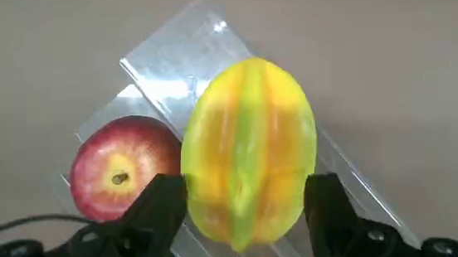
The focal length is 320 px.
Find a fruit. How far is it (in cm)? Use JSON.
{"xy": [117, 162], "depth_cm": 20.1}
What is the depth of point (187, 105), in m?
0.214
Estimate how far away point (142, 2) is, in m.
0.369
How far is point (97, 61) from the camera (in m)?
0.364
